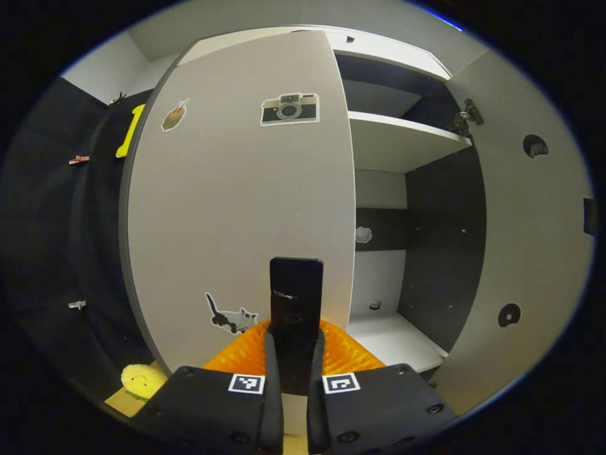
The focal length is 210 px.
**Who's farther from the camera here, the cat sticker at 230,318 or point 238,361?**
The cat sticker at 230,318

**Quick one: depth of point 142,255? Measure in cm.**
15.2 cm

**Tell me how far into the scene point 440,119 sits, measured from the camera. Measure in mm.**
237 mm

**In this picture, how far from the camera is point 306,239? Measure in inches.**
5.9 in

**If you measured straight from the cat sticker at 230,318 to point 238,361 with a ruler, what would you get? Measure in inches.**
3.5 in

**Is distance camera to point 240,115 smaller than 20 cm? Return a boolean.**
True

